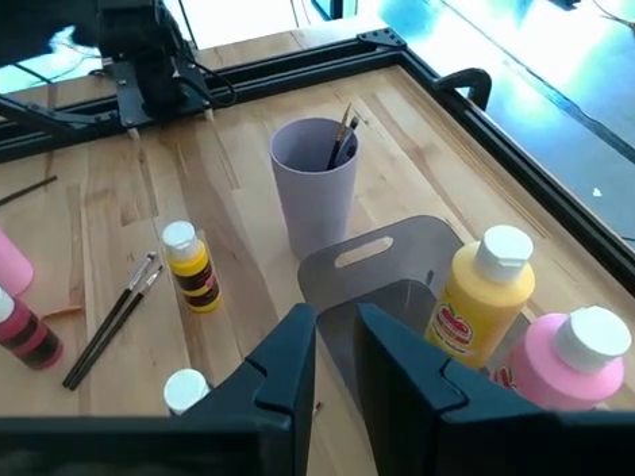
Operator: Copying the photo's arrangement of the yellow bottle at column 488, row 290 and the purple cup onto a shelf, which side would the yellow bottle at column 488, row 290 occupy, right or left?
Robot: Right.
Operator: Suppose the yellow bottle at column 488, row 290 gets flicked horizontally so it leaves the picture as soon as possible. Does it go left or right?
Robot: Right.
